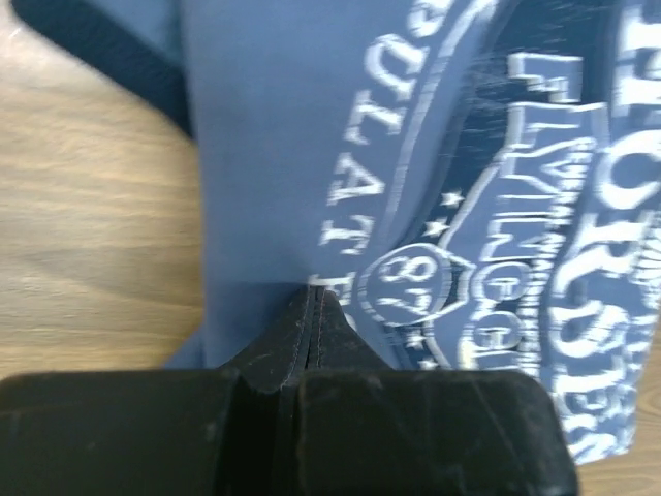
(1) Can you tell how far the point at (139, 89) is from the camera? Answer in a sentence.
Solution: From the lens, the point at (139, 89) is about 12.4 cm away.
(2) The point at (154, 293) and the point at (608, 168): distance? Answer in a sentence.
Solution: Taking depth into account, the point at (154, 293) and the point at (608, 168) are 17.7 cm apart.
(3) What's the distance from my viewpoint to the point at (154, 293)? Answer in a sentence.
Solution: Seen from the camera, the point at (154, 293) lies at a depth of 14.6 cm.
(4) Which is farther from the spot the photo was taken from, the point at (8, 365) or the point at (238, 22)? Answer in a sentence.
Solution: Between the point at (8, 365) and the point at (238, 22), the more distant from the lens is the point at (8, 365).
